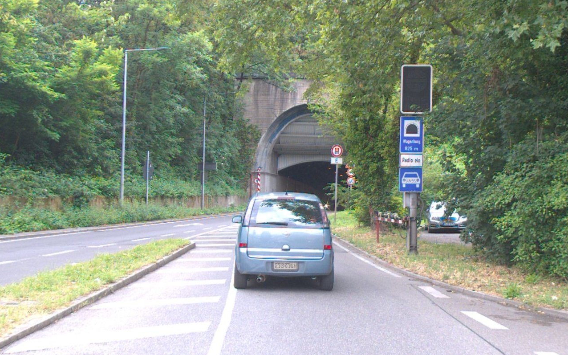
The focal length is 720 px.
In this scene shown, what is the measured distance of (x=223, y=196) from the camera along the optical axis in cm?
6112

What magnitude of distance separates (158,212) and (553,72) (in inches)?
1137

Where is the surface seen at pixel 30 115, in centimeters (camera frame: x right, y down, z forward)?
(-996, -233, 2913)

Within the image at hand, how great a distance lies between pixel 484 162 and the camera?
14659 mm

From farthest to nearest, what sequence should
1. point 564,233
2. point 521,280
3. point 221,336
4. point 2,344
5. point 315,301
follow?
1. point 521,280
2. point 564,233
3. point 315,301
4. point 221,336
5. point 2,344

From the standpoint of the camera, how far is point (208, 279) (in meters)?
13.3

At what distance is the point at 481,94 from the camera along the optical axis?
48.9ft

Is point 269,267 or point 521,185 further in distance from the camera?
point 521,185

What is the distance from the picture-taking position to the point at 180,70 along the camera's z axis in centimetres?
4194

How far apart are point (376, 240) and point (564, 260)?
10.8 meters

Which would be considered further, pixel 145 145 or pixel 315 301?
pixel 145 145

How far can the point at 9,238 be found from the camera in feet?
75.4

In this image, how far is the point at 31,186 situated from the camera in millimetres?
27879

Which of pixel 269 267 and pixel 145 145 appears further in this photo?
pixel 145 145

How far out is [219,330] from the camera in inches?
325

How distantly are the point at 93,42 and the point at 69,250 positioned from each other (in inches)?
800

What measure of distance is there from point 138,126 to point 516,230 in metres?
36.1

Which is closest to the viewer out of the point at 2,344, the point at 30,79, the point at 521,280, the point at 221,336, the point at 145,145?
the point at 2,344

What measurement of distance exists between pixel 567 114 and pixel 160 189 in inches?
1272

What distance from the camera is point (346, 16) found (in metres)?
16.8

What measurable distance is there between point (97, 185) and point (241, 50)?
13427 mm

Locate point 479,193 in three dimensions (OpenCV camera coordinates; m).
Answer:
(4.19, 0.34, 15.19)

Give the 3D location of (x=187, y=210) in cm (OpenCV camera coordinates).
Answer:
(-605, 195, 4568)
